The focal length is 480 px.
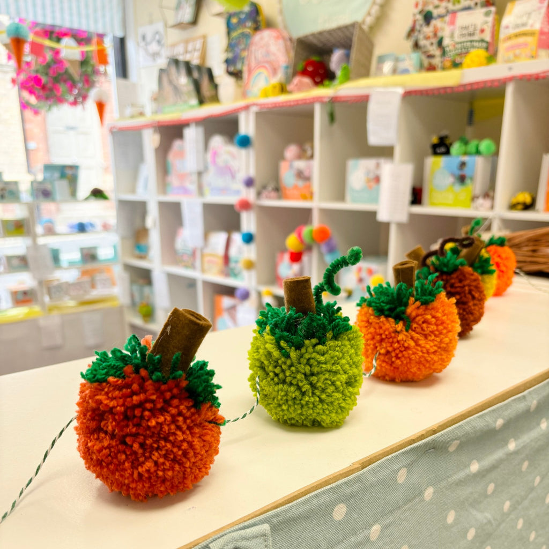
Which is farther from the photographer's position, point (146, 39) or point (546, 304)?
point (146, 39)

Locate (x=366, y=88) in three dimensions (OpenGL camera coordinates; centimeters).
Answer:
(33, 66, -171)

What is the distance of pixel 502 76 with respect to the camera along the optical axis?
1.40m

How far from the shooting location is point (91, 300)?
9.48ft

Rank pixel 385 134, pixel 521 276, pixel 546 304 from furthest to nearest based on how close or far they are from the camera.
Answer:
pixel 385 134 > pixel 521 276 > pixel 546 304

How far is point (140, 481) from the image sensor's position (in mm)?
419

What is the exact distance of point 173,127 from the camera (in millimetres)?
2764

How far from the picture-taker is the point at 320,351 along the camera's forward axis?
0.53 m

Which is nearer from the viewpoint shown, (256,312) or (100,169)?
(256,312)

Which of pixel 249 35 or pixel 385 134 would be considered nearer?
pixel 385 134

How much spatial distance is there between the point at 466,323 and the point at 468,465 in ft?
0.91

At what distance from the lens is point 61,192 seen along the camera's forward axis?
2781mm

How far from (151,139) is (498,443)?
8.05 ft

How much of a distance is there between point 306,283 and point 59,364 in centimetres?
42

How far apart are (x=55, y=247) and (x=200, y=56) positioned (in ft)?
4.79

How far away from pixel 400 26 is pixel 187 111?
1078mm

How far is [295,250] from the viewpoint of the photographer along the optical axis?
208 cm

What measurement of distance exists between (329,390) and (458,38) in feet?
5.27

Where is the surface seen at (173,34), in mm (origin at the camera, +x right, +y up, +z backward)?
(-664, 1585, -3178)

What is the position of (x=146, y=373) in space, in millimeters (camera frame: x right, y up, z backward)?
(-120, -93, -450)

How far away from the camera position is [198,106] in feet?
7.97

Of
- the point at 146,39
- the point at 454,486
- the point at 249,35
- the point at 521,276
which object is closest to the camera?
the point at 454,486

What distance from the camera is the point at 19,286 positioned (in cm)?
270
